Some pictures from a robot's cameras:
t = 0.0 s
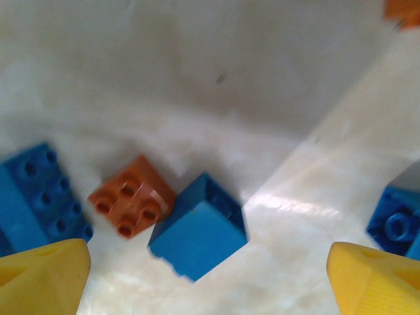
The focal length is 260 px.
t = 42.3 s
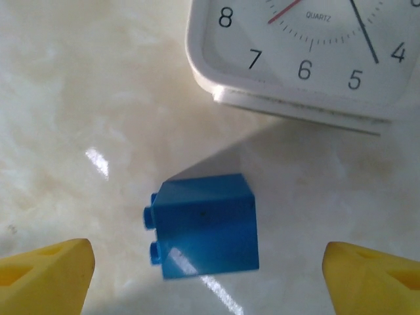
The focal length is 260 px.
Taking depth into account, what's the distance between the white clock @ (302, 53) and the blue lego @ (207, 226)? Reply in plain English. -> About 0.070 m, straight-line.
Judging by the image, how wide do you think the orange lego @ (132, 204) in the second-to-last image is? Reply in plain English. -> That'd be about 0.035 m.
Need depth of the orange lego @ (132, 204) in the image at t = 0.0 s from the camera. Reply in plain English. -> The orange lego @ (132, 204) in the image at t = 0.0 s sits about 0.131 m away.
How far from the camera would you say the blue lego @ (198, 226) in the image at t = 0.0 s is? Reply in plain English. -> The depth is 0.120 m.
